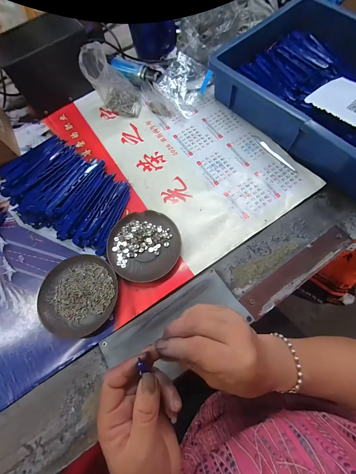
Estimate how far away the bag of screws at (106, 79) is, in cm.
39.3
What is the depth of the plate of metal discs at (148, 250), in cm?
33.4
